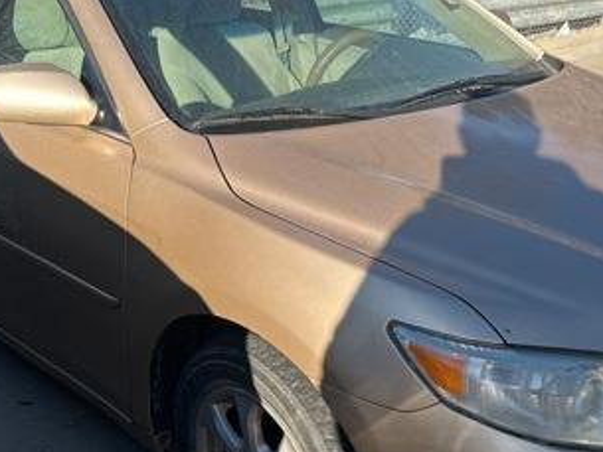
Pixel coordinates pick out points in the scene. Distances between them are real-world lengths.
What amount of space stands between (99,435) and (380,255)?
165cm

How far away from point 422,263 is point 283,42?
4.36 feet

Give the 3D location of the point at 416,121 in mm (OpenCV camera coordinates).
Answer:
(322, -294, 2753)

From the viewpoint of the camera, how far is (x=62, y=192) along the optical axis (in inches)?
111

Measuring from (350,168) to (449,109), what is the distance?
58cm

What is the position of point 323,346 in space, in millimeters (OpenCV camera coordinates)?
(46, 253, 2053)

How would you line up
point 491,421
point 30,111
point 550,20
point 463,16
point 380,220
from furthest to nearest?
point 550,20 > point 463,16 > point 30,111 > point 380,220 > point 491,421

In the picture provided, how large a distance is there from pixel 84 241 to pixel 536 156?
49.7 inches

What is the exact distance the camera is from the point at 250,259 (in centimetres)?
224

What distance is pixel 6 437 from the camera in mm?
3342

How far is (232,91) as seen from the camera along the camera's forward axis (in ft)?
9.24

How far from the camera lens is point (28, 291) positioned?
3088 mm

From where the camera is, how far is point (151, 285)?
253 centimetres

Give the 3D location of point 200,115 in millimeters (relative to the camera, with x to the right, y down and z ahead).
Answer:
(-270, -297, 2671)

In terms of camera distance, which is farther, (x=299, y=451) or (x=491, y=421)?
(x=299, y=451)

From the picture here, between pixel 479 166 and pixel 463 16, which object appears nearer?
pixel 479 166

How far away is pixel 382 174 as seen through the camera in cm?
239

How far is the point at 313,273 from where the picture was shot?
212 centimetres

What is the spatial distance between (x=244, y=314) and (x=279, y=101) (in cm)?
82

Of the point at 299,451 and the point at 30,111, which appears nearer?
the point at 299,451

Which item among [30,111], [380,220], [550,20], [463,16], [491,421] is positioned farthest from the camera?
[550,20]

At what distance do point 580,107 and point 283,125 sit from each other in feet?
3.21

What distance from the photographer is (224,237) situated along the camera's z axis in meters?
2.32
